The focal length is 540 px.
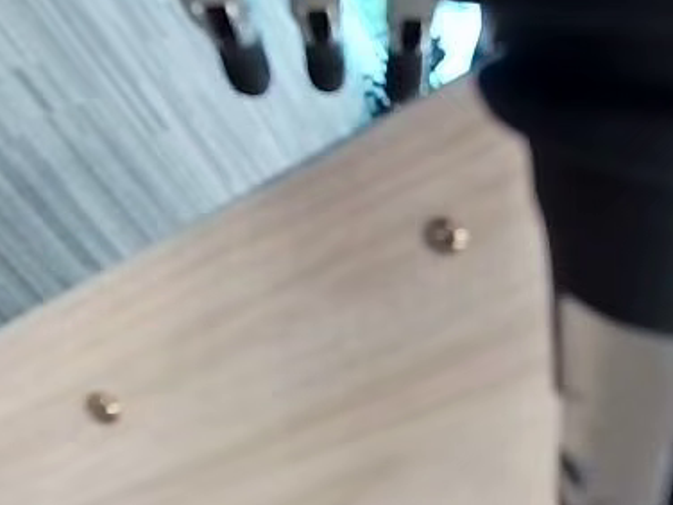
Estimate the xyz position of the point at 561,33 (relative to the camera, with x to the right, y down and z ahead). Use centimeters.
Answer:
(1.8, -1.7, 4.0)

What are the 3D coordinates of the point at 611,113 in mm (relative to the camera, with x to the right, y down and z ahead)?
(22, -11, 40)

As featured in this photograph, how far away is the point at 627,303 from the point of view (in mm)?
48

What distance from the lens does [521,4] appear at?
0.128ft

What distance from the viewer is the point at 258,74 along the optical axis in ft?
0.59

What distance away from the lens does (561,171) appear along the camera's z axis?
0.05 meters

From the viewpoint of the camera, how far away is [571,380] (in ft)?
0.19

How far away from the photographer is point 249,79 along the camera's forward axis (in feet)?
0.60

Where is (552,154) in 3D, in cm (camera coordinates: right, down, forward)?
(1.9, -0.9, 4.6)

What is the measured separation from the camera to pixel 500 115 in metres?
0.05

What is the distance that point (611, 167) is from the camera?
42 mm

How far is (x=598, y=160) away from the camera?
42 mm
